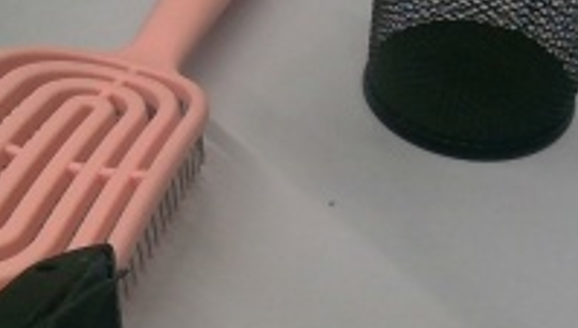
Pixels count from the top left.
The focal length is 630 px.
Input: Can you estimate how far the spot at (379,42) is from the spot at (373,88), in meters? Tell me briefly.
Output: The spot at (379,42) lies at a distance from the spot at (373,88) of about 0.021 m.
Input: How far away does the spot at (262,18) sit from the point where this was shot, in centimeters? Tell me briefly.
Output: The spot at (262,18) sits 29.2 cm from the camera.
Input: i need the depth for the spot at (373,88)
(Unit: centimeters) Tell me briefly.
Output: The distance between the lens and the spot at (373,88) is 24.1 cm.
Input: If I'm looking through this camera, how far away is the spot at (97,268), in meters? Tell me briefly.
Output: In camera coordinates, the spot at (97,268) has a depth of 0.086 m.
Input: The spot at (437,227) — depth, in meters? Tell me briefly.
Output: The spot at (437,227) sits 0.203 m from the camera.
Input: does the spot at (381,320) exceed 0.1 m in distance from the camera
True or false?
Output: true
